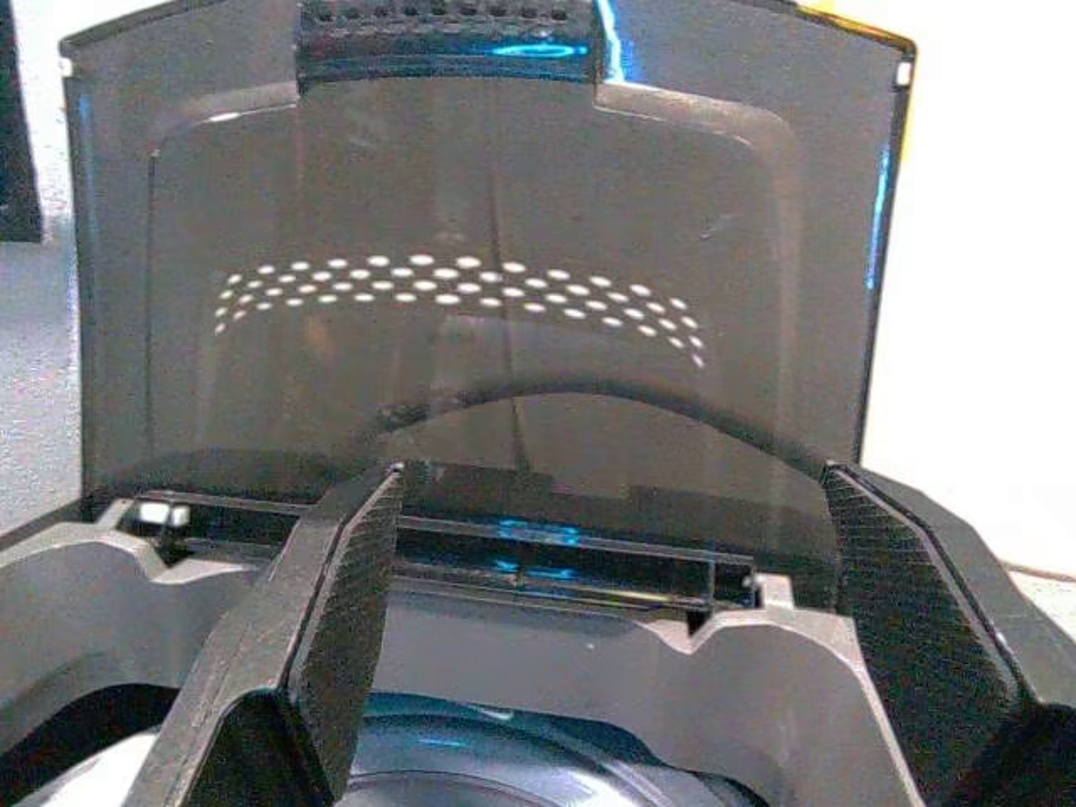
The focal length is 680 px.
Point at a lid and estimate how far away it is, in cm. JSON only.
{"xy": [550, 251], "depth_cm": 34.9}
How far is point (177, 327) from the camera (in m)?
0.391
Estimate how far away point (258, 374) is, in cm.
39.4
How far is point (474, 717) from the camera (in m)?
0.417
